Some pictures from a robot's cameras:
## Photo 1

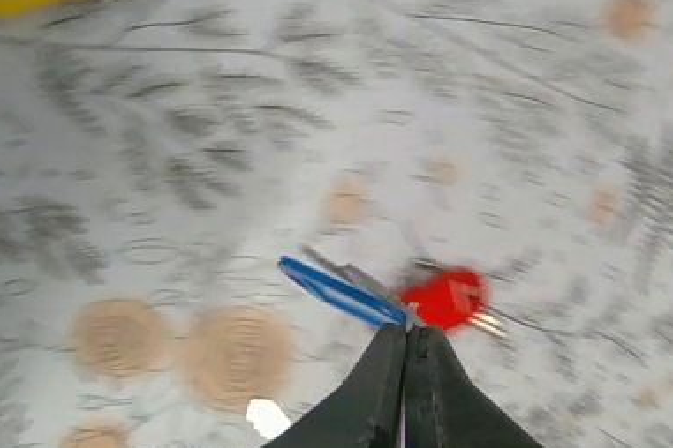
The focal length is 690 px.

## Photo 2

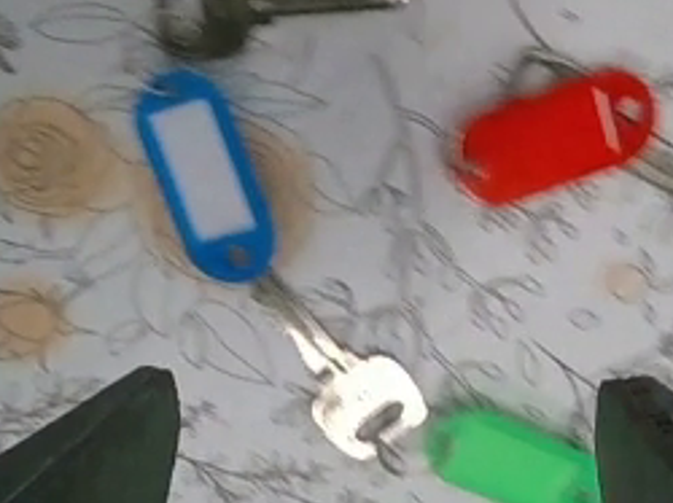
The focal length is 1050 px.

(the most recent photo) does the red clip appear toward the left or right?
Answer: right
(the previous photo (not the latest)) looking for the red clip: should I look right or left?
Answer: right
